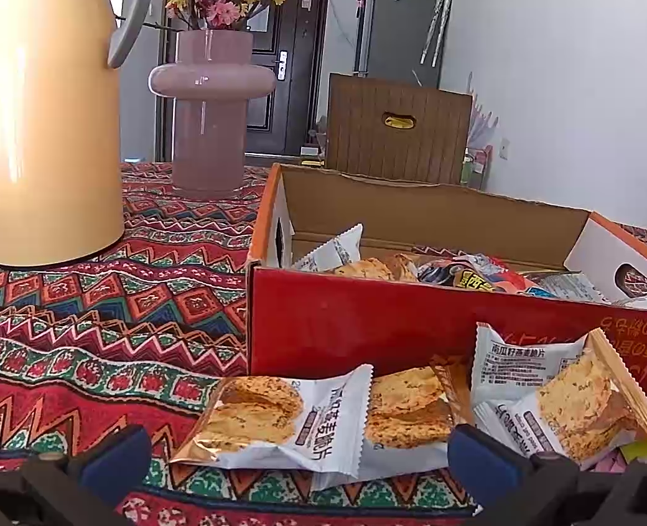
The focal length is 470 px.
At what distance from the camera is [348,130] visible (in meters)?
1.219

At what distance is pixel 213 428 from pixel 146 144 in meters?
3.283

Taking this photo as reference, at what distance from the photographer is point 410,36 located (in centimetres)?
280.8

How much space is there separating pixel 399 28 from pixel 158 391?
310.7cm

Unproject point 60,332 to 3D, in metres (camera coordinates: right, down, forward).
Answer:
(-0.159, 0.039, 0.247)

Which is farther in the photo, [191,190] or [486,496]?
[191,190]

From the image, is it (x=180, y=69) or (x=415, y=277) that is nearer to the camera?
(x=415, y=277)

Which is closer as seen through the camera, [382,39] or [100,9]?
[100,9]

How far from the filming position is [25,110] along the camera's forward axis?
282mm

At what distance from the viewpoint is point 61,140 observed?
1.001 ft

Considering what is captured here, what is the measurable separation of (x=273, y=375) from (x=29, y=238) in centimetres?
24.0

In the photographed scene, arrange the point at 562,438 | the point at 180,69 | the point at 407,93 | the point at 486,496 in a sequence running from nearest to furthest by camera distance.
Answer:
the point at 486,496 → the point at 562,438 → the point at 180,69 → the point at 407,93

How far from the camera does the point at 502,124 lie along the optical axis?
193.4 cm

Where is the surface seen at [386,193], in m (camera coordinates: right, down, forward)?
(0.056, -0.062, 0.414)

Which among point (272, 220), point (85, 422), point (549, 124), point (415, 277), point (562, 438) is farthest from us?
point (549, 124)

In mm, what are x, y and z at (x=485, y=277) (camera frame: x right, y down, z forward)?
(119, 9, 328)

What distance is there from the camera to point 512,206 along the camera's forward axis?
1.376ft

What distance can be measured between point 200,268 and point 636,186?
1.181 metres

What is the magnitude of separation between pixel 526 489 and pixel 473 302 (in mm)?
133

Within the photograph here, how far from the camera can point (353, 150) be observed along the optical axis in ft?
4.035

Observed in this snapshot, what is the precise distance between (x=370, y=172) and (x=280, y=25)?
3.812m

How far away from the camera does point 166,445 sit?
0.181 metres

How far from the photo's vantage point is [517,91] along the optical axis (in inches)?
70.07
